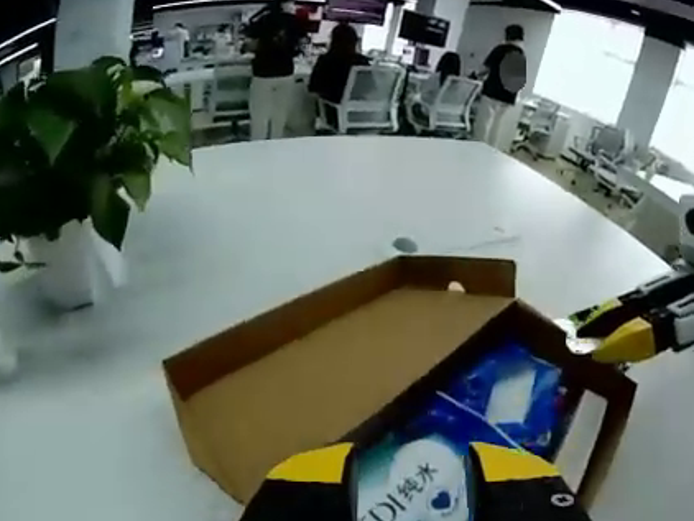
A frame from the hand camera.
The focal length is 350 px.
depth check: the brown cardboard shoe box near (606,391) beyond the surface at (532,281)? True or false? false
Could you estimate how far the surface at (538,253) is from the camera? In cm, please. approximately 55.6 centimetres
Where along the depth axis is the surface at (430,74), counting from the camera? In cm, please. approximately 302.6 centimetres
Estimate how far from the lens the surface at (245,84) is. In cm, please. approximately 260.2 centimetres
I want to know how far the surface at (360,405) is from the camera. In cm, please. approximately 21.9 centimetres
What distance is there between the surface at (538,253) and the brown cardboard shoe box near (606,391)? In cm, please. approximately 35.7 centimetres
